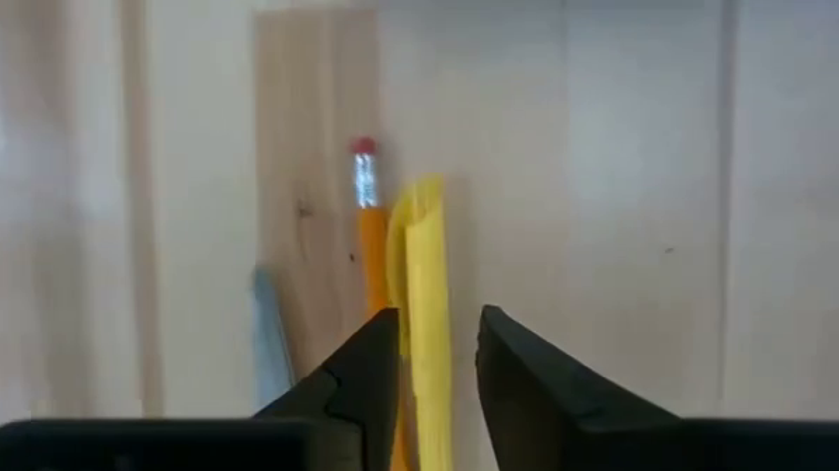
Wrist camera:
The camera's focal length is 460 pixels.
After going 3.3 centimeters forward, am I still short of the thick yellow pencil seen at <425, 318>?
no
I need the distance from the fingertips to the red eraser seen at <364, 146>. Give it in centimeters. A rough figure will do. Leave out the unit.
6
